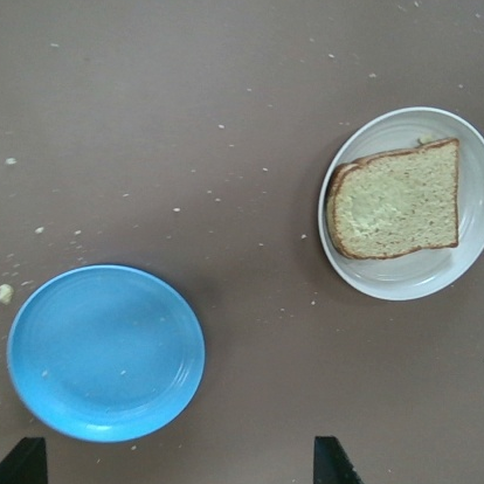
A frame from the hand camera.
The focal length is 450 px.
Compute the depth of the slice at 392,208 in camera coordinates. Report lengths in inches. I'd say 18.2 in.
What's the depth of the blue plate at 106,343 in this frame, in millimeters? 478 mm, roughly.
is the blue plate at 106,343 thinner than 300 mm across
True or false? true
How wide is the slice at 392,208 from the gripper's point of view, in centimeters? I'd say 13.9 cm.
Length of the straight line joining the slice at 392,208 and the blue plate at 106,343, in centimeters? Just about 32.7 cm.
